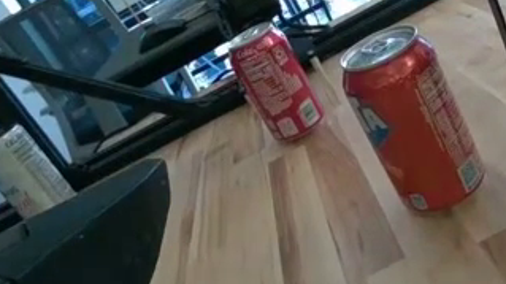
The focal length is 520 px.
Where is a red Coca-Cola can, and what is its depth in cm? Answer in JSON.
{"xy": [395, 81], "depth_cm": 31.6}
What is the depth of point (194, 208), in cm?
54.8
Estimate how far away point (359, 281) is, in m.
0.344
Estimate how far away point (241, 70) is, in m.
0.540
